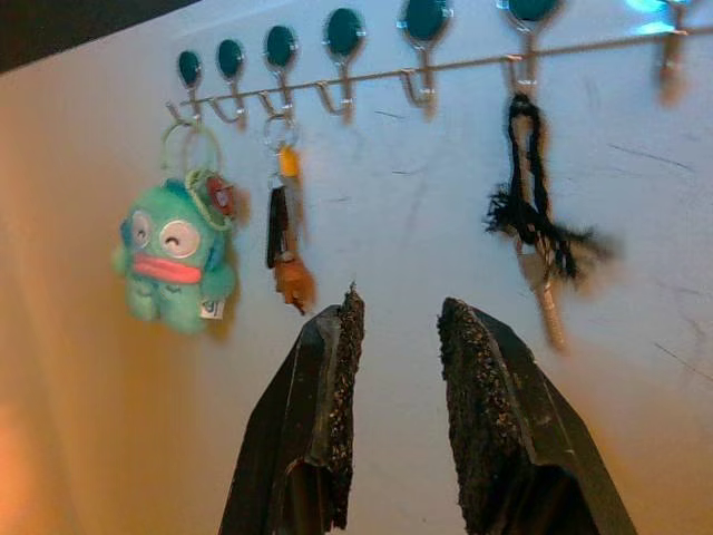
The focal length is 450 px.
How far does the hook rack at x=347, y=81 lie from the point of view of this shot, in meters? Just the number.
0.19
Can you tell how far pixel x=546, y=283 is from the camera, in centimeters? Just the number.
16
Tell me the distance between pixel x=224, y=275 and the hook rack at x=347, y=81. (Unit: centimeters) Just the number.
14
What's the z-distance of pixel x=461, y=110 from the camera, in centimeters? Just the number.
16
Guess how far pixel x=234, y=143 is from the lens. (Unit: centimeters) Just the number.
24
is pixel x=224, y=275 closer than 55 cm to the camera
yes
